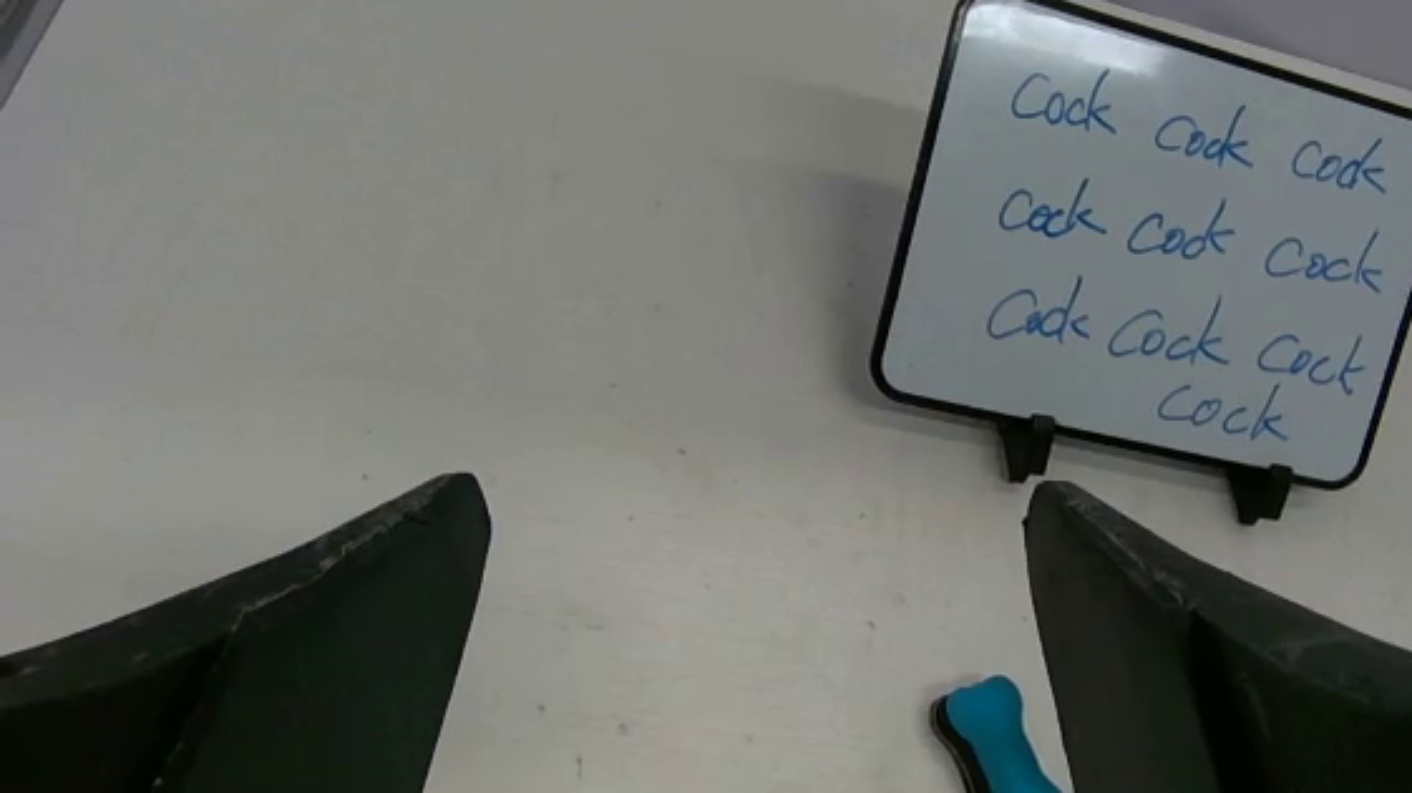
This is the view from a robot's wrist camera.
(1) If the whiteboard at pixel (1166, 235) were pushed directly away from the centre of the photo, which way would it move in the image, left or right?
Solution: right
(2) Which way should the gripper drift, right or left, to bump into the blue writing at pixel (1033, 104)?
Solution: right
